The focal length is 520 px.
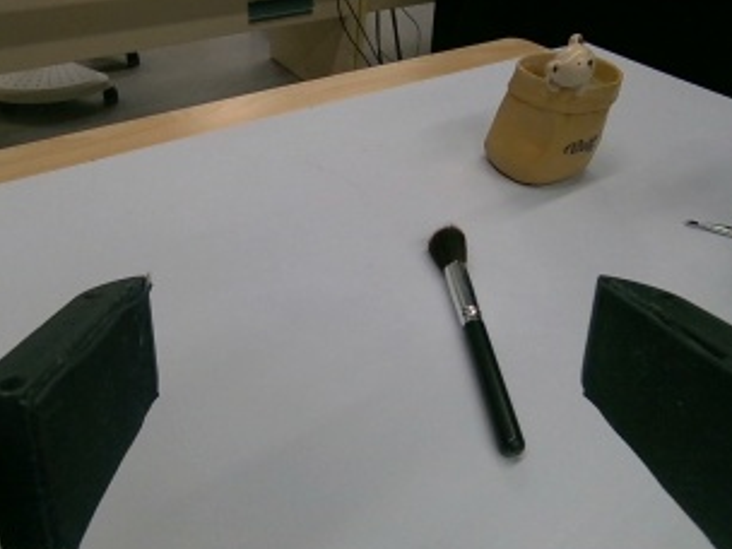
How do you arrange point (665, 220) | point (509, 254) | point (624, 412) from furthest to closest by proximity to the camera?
point (665, 220) > point (509, 254) > point (624, 412)

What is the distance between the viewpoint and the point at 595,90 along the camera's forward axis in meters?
0.370

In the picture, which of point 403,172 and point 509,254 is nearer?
point 509,254

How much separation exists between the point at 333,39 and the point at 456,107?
4.626ft

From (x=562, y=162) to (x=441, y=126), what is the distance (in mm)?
121

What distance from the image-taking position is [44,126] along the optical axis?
1.615 metres

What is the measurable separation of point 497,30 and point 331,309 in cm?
129.7

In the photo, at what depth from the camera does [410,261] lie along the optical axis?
335 millimetres

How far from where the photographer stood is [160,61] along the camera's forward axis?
2053 millimetres

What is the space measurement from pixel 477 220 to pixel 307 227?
12.0cm

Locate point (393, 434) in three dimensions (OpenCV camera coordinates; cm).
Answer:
(1.2, 7.4, 24.4)

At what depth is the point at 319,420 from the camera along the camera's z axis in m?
0.245

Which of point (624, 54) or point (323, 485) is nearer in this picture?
point (323, 485)

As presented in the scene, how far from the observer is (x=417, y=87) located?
21.19 inches

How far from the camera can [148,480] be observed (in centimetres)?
21.4

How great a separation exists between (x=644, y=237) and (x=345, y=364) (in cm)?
23.8

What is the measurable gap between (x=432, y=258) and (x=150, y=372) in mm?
257

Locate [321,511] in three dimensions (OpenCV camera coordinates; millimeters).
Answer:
(-19, 97, 213)

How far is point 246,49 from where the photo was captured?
7.222 feet

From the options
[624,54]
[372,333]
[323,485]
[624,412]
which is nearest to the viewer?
[624,412]

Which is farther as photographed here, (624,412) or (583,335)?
(583,335)

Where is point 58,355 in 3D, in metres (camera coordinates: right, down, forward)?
(-0.040, 0.011, 0.064)

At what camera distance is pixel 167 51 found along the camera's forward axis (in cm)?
212.8
